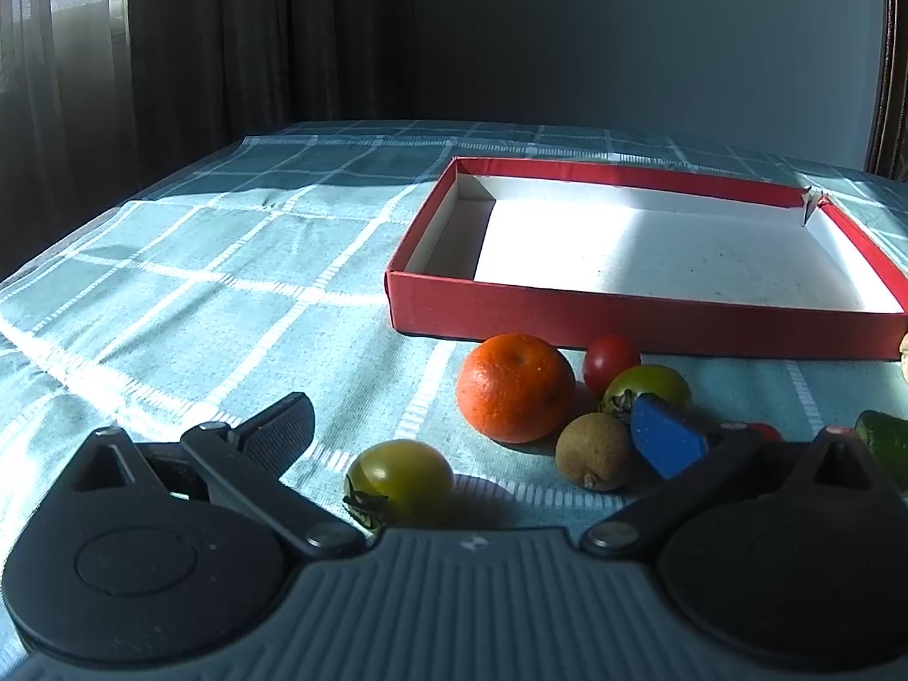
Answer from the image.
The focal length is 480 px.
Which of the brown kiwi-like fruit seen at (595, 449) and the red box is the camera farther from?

The red box.

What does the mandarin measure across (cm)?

4.4 cm.

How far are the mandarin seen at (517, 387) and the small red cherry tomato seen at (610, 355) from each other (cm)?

5.0 cm.

